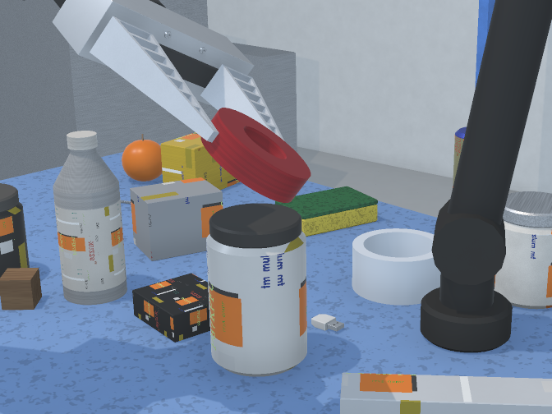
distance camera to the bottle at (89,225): 0.966 m
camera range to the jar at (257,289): 0.806 m
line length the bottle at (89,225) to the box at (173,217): 0.154 m
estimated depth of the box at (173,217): 1.102 m
